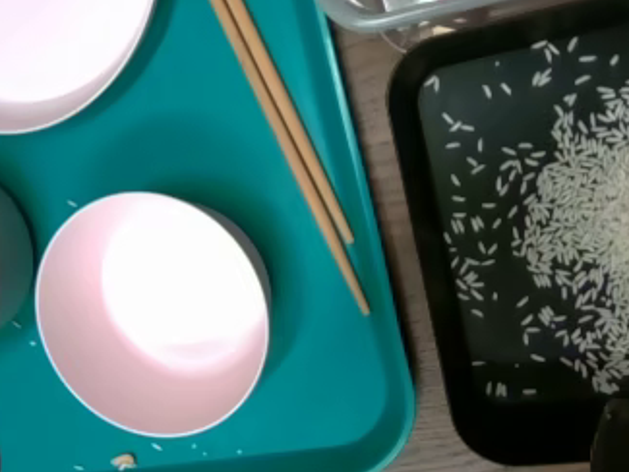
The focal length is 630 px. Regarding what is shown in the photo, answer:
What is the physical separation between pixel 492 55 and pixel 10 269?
0.858 feet

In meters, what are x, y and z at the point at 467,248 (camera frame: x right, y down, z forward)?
(0.071, 0.006, 0.299)

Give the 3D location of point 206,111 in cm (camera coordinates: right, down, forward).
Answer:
(-5.5, -6.4, 31.5)

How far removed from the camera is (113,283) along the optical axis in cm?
33.6

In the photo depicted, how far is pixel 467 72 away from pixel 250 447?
0.740 feet

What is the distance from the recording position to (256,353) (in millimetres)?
320

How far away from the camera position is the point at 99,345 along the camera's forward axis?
1.094ft

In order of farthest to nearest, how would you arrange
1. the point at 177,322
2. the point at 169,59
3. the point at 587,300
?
the point at 177,322 > the point at 169,59 > the point at 587,300

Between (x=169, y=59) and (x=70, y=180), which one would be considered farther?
(x=70, y=180)

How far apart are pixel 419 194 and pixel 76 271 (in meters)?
0.178

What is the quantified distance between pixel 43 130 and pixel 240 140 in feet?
0.379

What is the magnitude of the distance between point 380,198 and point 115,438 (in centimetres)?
21.0

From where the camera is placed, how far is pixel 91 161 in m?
0.335

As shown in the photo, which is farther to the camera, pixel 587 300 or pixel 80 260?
pixel 80 260

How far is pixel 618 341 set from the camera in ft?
0.956

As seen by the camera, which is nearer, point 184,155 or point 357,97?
point 357,97

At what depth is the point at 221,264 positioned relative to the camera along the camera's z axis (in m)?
0.327

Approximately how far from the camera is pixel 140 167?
1.081ft

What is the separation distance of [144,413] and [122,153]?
0.136 meters

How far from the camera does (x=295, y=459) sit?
34.2 centimetres

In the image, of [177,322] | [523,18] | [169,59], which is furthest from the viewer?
[177,322]

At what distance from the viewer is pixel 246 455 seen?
350 millimetres

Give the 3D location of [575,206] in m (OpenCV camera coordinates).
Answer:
(0.116, -0.014, 0.284)
